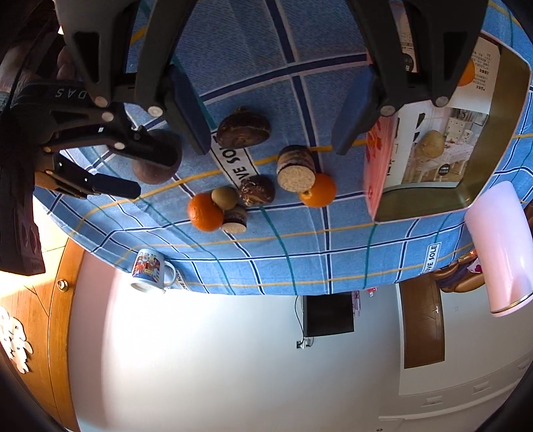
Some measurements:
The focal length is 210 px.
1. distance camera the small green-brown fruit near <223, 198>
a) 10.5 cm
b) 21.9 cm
b
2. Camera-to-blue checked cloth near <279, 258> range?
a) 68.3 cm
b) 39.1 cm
b
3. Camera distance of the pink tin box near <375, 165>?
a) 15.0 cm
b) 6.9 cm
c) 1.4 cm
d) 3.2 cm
a
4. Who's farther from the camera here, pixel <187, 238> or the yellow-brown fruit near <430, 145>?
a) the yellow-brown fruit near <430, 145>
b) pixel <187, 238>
b
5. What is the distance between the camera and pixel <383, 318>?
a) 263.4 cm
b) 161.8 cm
a
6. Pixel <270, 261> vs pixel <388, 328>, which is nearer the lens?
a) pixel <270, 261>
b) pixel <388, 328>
a
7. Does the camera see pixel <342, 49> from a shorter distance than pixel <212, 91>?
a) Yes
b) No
a
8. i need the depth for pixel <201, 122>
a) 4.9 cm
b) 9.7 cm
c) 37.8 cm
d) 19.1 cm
b
